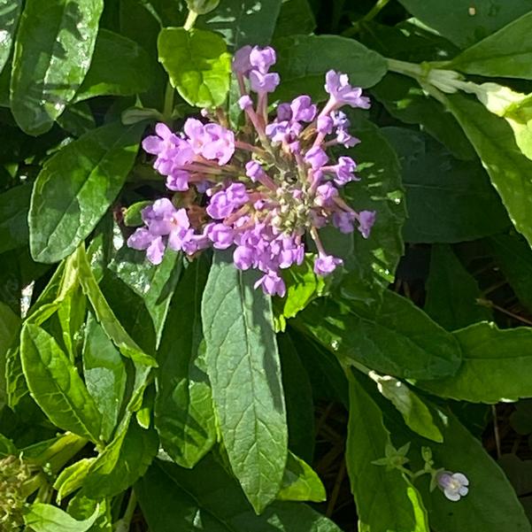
Depth reading at the green leaf @ column 246, row 378? Tell me briefly. It's about 36.2 cm away.
How much is the width of the green leaf @ column 246, row 378? Tell me briefly. Probably around 1.7 cm.
